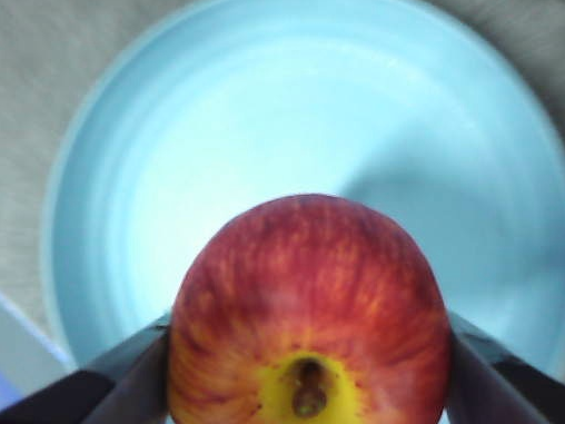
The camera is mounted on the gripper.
> How far from the camera would you say point [38, 135] is? Round it.
From the lens, point [38, 135] is about 0.25 m away.
> I'm trying to figure out if point [400, 214] or point [55, 17] is closer to the camera. Which?
Between point [400, 214] and point [55, 17], the lens is nearest to point [400, 214].
> Distance of point [38, 135] relative to point [32, 317]? Round it.
From point [32, 317] to point [38, 135] it is 0.09 m.
> in the picture how much farther away point [32, 317] is than point [542, 234]
Round it.
In this image, point [32, 317] is behind point [542, 234] by roughly 0.07 m.
> Straight-line distance, point [88, 322] to point [400, 214]? Round it.
Taking depth into account, point [88, 322] and point [400, 214] are 0.14 m apart.
> Estimate the camera's range to point [88, 322]. Round it.
Along the camera's viewing axis, point [88, 322] is 0.22 m out.
> What is the depth value of point [218, 315]? Round it.
The estimated depth of point [218, 315] from the camera is 0.09 m.
